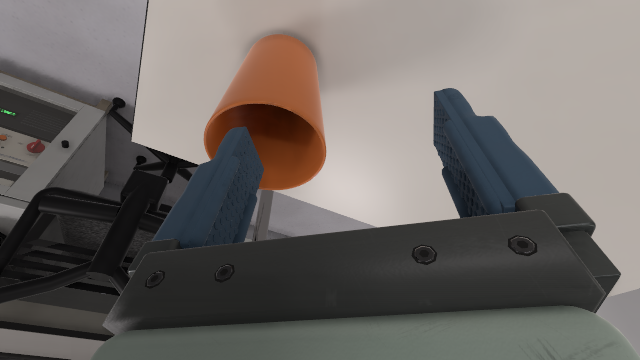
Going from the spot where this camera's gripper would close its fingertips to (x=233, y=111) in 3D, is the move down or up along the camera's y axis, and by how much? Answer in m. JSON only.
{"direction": "up", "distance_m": 0.027}

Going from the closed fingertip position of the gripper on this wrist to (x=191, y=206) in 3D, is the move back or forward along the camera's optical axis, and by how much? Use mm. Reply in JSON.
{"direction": "back", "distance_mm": 46}

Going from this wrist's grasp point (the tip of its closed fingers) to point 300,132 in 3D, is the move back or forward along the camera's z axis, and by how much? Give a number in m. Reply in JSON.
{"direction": "forward", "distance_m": 0.084}

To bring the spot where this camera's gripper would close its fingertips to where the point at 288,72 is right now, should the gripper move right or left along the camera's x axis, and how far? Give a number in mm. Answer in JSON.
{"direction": "left", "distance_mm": 29}

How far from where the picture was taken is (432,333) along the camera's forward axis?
1.87 inches

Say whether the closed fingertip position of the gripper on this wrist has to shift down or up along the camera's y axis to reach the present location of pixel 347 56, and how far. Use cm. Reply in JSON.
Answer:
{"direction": "up", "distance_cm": 7.6}

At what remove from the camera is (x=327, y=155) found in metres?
0.324

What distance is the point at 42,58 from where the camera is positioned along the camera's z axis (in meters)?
1.218

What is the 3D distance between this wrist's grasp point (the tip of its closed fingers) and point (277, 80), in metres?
0.054

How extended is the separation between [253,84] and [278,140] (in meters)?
0.072

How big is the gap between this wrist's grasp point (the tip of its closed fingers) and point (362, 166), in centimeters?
18.9

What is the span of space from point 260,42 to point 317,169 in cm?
10.7

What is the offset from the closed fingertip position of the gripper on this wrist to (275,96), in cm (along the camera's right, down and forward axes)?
(-3.4, -2.2, 1.0)

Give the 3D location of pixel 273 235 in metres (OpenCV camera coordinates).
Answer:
(-0.336, 0.401, 2.170)

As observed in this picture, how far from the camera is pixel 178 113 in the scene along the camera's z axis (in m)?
0.286

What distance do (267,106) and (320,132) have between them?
103 mm

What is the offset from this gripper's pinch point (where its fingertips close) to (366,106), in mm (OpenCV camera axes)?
(33, -44, 125)

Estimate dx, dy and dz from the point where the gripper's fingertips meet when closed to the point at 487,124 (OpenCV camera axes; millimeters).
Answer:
(48, 4, -47)

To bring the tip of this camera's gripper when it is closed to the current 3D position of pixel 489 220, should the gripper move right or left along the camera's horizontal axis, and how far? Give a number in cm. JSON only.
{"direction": "right", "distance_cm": 2.5}

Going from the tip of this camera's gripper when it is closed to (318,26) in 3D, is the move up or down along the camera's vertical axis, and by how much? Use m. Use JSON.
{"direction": "up", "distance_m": 0.091}
